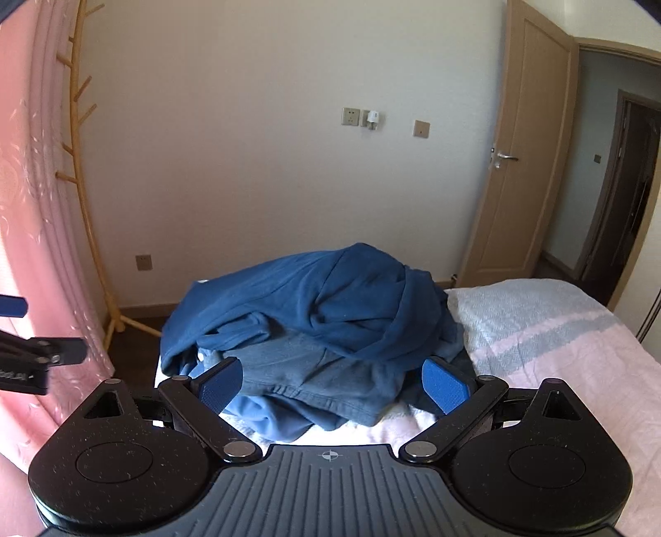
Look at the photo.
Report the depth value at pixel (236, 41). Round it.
87 centimeters.
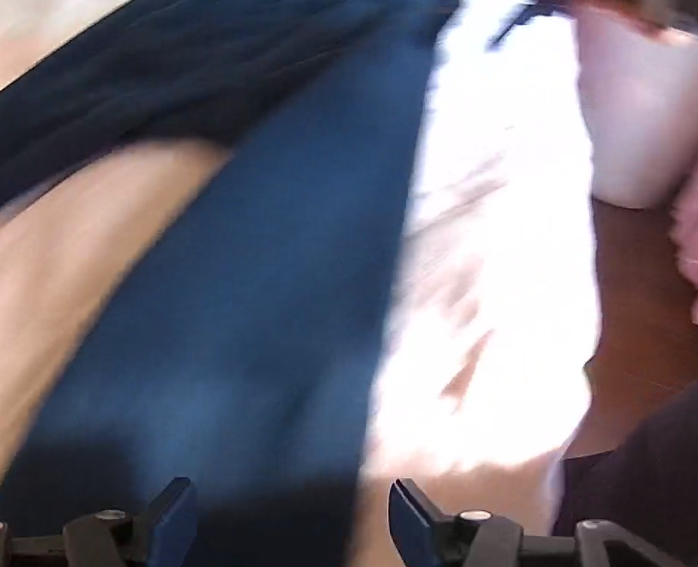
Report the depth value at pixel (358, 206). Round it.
31 centimeters.
